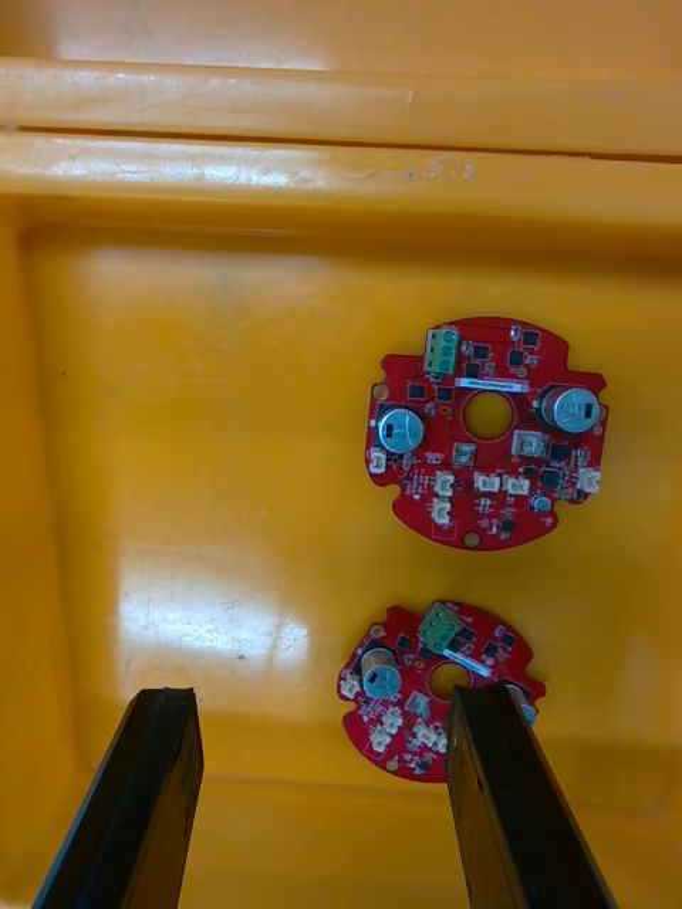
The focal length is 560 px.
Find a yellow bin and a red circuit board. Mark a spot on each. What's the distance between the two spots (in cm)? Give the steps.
Yellow bin: pixel (195, 323), depth ≈ 21.9 cm
Red circuit board: pixel (503, 358), depth ≈ 21.3 cm
Gap in the image plane ≈ 12.0 cm
Depth gap = 21.9 - 21.3 = 0.6 cm
Distance = √(gap in the image plane² + depth gap²) = √(12.0² + 0.6²) = 12.0 cm
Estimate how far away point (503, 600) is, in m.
0.248
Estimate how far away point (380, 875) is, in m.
0.255
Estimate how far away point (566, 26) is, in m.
0.184
